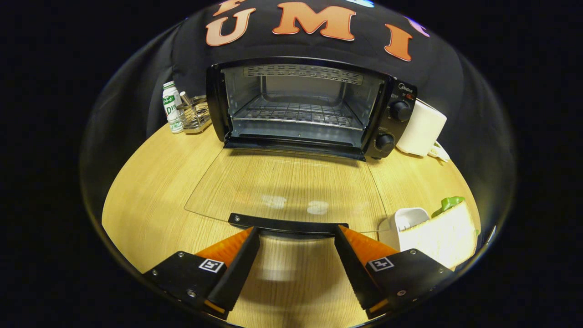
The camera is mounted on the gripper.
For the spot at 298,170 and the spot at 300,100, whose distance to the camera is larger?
spot at 300,100

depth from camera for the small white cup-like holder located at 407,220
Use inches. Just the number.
6.4

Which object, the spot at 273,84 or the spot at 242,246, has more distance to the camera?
spot at 273,84

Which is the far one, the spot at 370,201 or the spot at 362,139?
spot at 362,139

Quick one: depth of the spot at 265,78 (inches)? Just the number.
12.8

